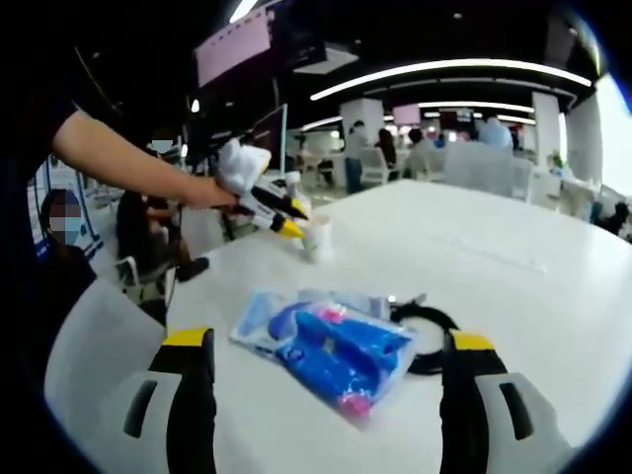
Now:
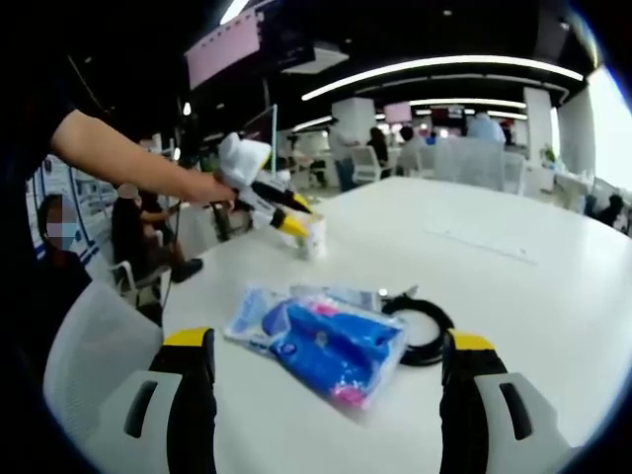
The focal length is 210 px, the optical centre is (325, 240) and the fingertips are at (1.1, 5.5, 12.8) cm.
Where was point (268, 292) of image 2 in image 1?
[274, 296]
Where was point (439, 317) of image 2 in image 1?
[447, 324]
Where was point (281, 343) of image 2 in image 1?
[289, 348]
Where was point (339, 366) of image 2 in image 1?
[346, 374]
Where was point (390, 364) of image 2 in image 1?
[398, 373]
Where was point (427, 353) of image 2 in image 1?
[433, 360]
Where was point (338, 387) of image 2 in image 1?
[345, 395]
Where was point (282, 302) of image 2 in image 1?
[290, 307]
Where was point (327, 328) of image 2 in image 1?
[335, 334]
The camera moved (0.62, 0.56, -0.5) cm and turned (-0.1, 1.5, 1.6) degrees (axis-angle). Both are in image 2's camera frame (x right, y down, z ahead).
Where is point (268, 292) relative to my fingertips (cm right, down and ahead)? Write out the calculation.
Match in image 1: (274, 296)
Lens distortion: small
Without the rotation = (274, 296) rotated by (0.1, -1.5, -1.6) degrees = (270, 297)
Disparity in y = 297 - 292 = 5 px, too small to triangulate
Estimated depth: about 33.3 cm
Right of the camera: about -9.5 cm
Down from the camera: about 8.7 cm
From the fingertips = (right, down, depth) - fingertips = (-9.5, 8.7, 33.3) - (1.1, 5.5, 12.8) = (-10.6, 3.2, 20.5) cm
If I closed now, would that point be between the fingertips? no
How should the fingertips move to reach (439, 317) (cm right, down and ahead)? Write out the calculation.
Match in image 1: (447, 324)
Lens distortion: too large to triangulate
Estimated depth: about 23.3 cm
Right of the camera: about 15.0 cm
Down from the camera: about 10.1 cm
From the fingertips = (right, down, depth) - fingertips = (15.0, 10.1, 23.3) - (1.1, 5.5, 12.8) = (13.9, 4.6, 10.5) cm
If I closed now, would that point be between the fingertips? no
